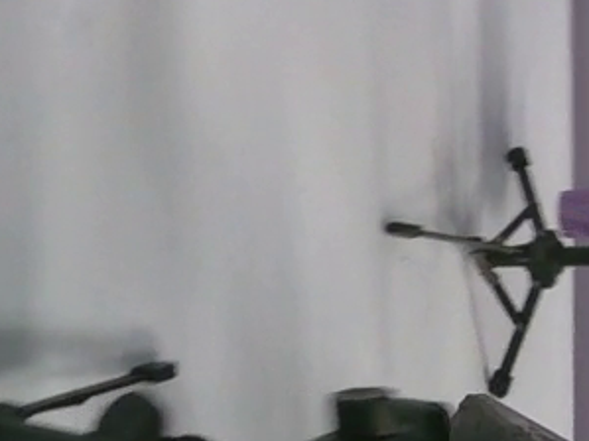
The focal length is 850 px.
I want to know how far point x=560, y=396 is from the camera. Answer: 78.5 centimetres from the camera.
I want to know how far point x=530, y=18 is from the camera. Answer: 75.6 centimetres from the camera.
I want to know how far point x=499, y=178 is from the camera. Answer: 70.1 centimetres from the camera.
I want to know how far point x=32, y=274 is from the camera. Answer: 35.9 centimetres from the camera.
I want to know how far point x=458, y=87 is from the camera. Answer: 65.6 centimetres from the camera.
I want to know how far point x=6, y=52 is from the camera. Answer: 35.6 centimetres from the camera.
